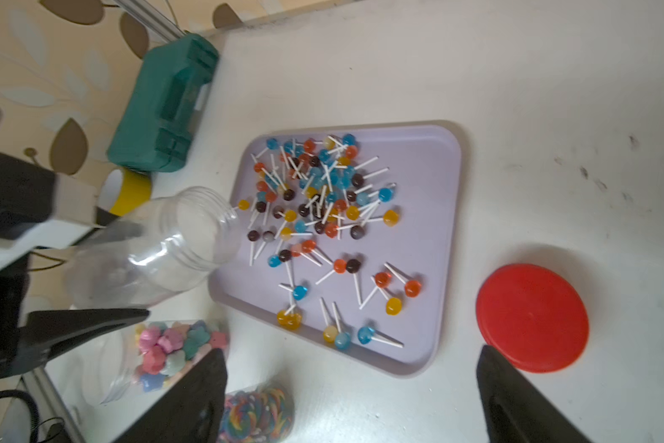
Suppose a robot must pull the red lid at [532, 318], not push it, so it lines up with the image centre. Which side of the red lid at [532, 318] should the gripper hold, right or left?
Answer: left
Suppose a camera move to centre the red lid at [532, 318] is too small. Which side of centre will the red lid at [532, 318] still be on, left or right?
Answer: right
